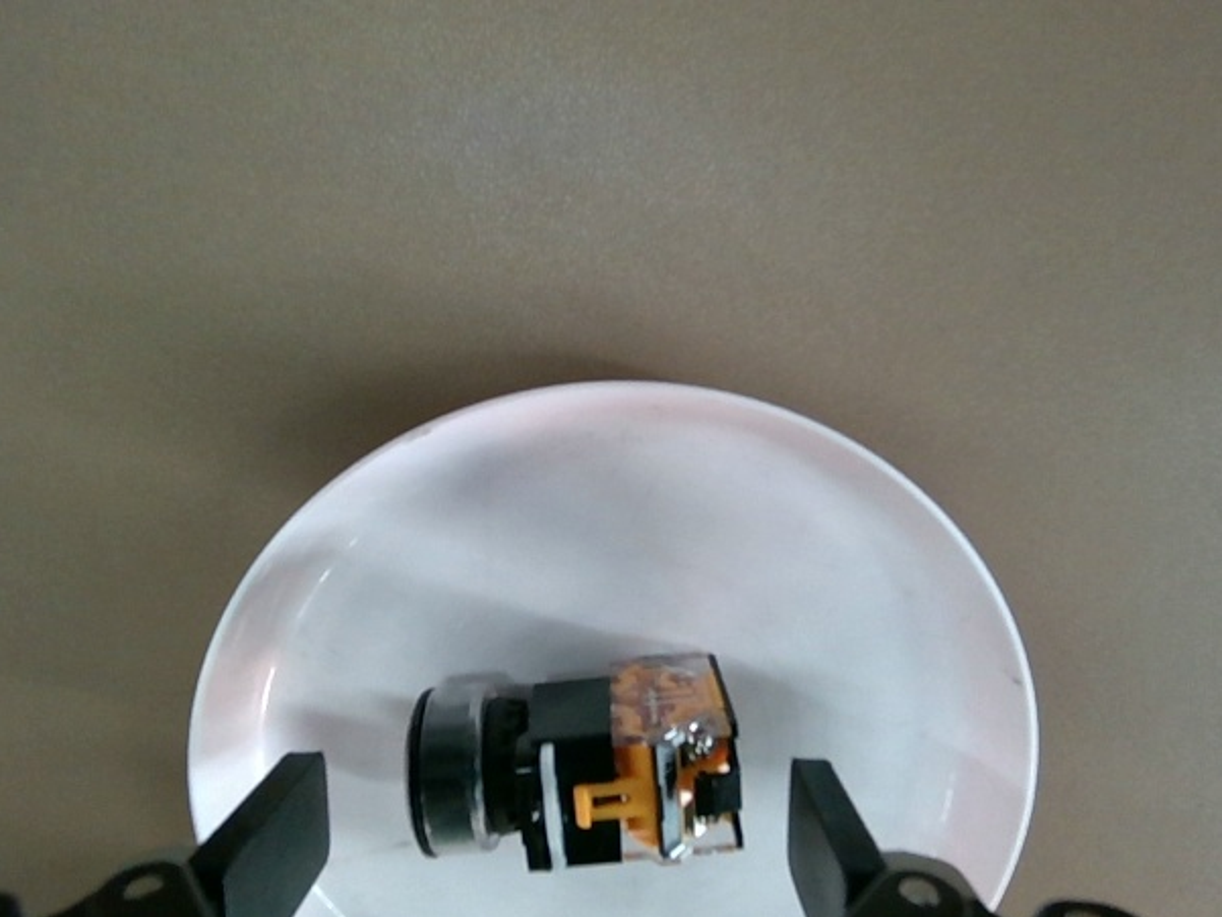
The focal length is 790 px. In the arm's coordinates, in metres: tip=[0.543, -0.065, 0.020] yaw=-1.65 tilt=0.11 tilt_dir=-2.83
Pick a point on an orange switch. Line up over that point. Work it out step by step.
Orange switch: pixel (635, 796)
Going straight down, the gripper lands at: (565, 777)
Error right in the image ≈ 0.014 m
Error up in the image ≈ 0.002 m
Image right, in the arm's axes = (cos(yaw), sin(yaw)) = (cos(-1.65), sin(-1.65)) = (-0.079, -0.997)
Image up, in the arm's axes = (-sin(yaw), cos(yaw)) = (0.997, -0.079)
Move = error right × image right + error up × image up = 0.014 × (-0.079, -0.997) + 0.002 × (0.997, -0.079) = (0.001, -0.014) m
Goal = tip + move = (0.543, -0.065) + (0.001, -0.014) = (0.544, -0.079) m
Length of the move = √(0.001² + (-0.014)²) = 0.014 m
Lined up to begin with (within 0.02 m)? 0.014 < 0.02, so yes
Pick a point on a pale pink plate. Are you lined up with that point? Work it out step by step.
Pale pink plate: pixel (633, 529)
Going straight down, the gripper lands at: (565, 777)
Error right in the image ≈ 0.015 m
Error up in the image ≈ 0.048 m
Image right, in the arm's axes = (cos(yaw), sin(yaw)) = (cos(-1.65), sin(-1.65)) = (-0.079, -0.997)
Image up, in the arm's axes = (-sin(yaw), cos(yaw)) = (0.997, -0.079)
Move = error right × image right + error up × image up = 0.015 × (-0.079, -0.997) + 0.048 × (0.997, -0.079) = (0.047, -0.019) m
Goal = tip + move = (0.543, -0.065) + (0.047, -0.019) = (0.590, -0.084) m
Length of the move = √(0.047² + (-0.019)²) = 0.051 m
Lined up (within 0.02 m)? 0.051 ≥ 0.02, so no
